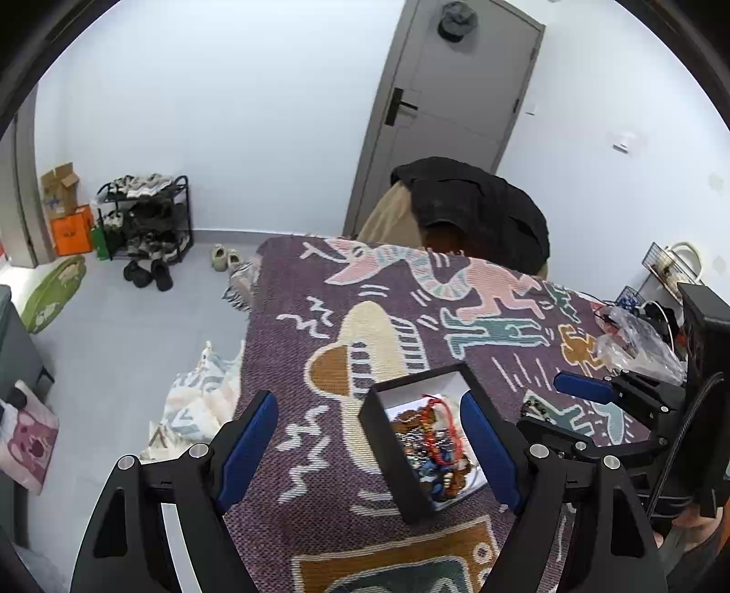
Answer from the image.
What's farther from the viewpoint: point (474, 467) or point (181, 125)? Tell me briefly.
The farther one is point (181, 125).
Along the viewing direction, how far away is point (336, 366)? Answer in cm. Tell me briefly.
Its depth is about 29.8 cm.
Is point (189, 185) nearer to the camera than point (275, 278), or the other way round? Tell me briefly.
Point (275, 278) is closer.
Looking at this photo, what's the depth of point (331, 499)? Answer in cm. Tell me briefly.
19.6 cm from the camera.
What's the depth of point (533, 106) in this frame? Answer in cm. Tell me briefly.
Estimated at 110.7 cm.
